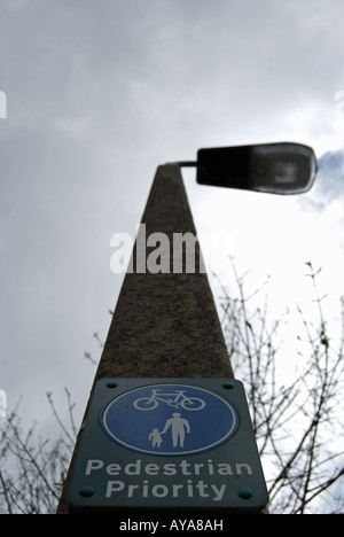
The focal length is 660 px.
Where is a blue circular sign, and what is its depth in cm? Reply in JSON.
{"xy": [170, 419], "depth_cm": 75.9}
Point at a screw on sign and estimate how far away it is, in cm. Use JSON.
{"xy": [167, 448], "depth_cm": 72.6}
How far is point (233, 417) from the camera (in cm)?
77.1
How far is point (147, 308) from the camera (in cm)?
99.4
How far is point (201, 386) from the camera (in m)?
0.818
